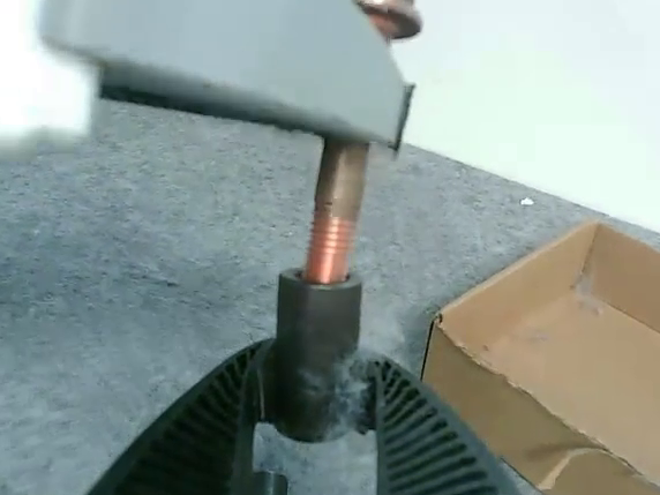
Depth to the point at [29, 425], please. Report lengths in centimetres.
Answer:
The camera is 24.2 cm from the point at [29, 425].
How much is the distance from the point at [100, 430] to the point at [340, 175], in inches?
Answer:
Estimated: 7.8 in.
